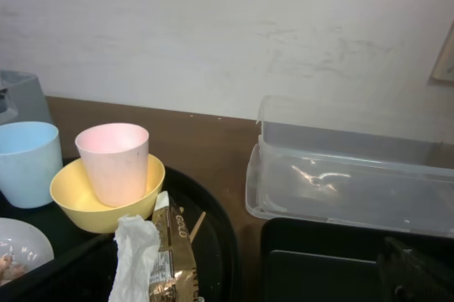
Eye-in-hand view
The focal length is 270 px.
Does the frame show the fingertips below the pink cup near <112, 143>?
Yep.
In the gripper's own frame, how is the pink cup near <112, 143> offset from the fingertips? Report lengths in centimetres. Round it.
Go 16 cm left, 6 cm down and 23 cm forward.
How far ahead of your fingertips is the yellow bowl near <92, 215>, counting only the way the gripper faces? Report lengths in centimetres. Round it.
I'd say 14 cm.
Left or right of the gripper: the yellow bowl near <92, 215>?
Hmm, left.
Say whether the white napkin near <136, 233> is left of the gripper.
Yep
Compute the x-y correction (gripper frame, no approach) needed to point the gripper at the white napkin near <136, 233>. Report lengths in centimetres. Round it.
Shift 9 cm left and 8 cm down.
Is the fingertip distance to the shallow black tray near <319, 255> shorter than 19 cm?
Nope
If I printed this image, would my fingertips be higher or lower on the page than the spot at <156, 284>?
In the image, the fingertips appear higher than the spot at <156, 284>.
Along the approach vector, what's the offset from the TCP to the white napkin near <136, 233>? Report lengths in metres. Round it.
Estimated 0.10 m.
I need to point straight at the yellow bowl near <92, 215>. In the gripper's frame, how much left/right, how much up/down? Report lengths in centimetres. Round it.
It's 15 cm left and 10 cm down.
